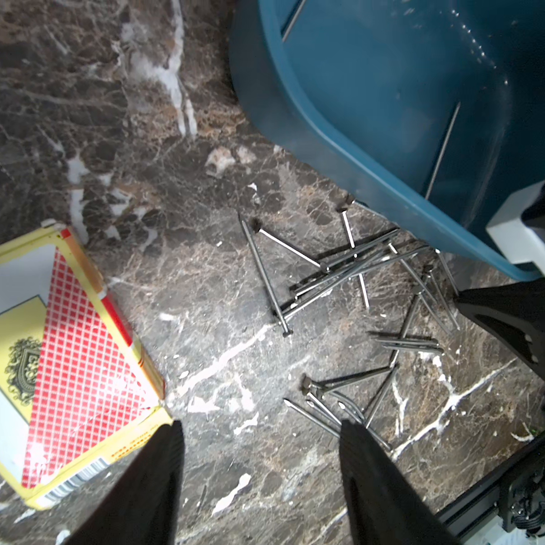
How far does the TCP still need to travel forward to reach the level of the card pack? Reply in plain English.
The forward distance from the fingertips along the tool axis to the card pack is 3.2 cm.
You're looking through the wrist camera. How would you move to aim straight at the storage box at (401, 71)? Reply in plain English.
Along its own axes, the gripper should go toward the storage box by 9.0 cm to the right and 10.4 cm up.
If I wanted my jaws lined up with the card pack, how far would I slide sideways? Reply in plain English.
Relative to the jaws, the side-to-side position of the card pack is 9.6 cm to the left.
Give the along-axis distance from the fingertip plane to the storage box. Reply in plain English.
Measured along the approach axis, the fingertips are short of the storage box by 16.9 cm.
